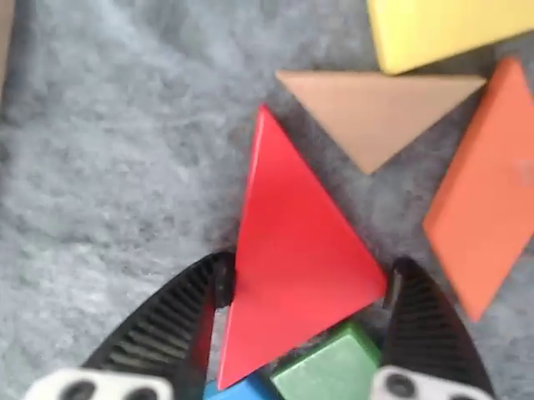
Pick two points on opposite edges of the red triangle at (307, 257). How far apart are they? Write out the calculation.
Physical size ≈ 4.2 cm
Edges: (238, 247), (379, 268)
Apparent size = √((379 − 238)² + (268 − 247)²) = 143 px
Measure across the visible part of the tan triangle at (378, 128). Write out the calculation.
Physical size ≈ 2.3 cm
Edges: (378, 167), (380, 74)
Apparent size = √((380 − 378)² + (167 − 74)²) = 93 px
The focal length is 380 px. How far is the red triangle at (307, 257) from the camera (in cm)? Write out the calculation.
Distance = focal length × physical size ÷ apparent size = 380 × 4.2 ÷ 143 = 11.2 cm
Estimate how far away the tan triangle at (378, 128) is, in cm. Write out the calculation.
Distance = focal length × physical size ÷ apparent size = 380 × 2.3 ÷ 93 = 9.4 cm
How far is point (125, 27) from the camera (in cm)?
8.4
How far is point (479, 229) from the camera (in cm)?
10.4
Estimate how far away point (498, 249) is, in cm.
10.6
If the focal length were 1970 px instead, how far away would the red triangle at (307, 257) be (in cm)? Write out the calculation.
Distance = focal length × physical size ÷ apparent size = 1970 × 4.2 ÷ 143 = 57.9 cm
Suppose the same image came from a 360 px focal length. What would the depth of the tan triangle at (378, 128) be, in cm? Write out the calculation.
Distance = focal length × physical size ÷ apparent size = 360 × 2.3 ÷ 93 = 8.9 cm
